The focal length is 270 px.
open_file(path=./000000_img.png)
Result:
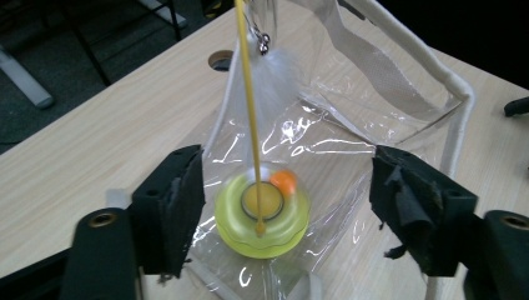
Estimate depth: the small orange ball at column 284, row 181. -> approx. 0.247 m
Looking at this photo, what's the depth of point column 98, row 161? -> approx. 0.314 m
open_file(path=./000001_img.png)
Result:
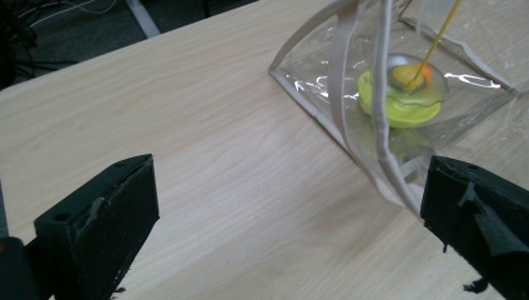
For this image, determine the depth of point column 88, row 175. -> approx. 0.276 m
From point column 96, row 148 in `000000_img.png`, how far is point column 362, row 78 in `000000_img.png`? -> approx. 0.369 m
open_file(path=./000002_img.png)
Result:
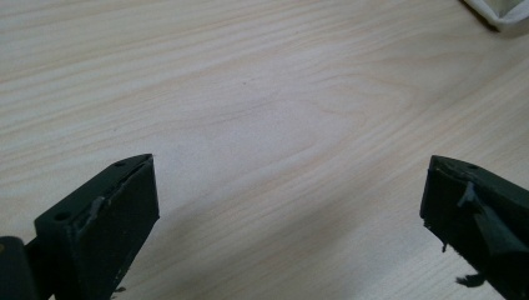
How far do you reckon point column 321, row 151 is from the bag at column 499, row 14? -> approx. 0.163 m
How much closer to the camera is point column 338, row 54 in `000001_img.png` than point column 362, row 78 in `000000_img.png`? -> 0.197 m
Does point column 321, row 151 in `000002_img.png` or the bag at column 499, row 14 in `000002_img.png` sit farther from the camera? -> the bag at column 499, row 14 in `000002_img.png`
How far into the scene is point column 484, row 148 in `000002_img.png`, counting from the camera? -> approx. 0.144 m
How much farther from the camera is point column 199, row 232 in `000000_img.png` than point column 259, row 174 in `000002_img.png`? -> 0.150 m
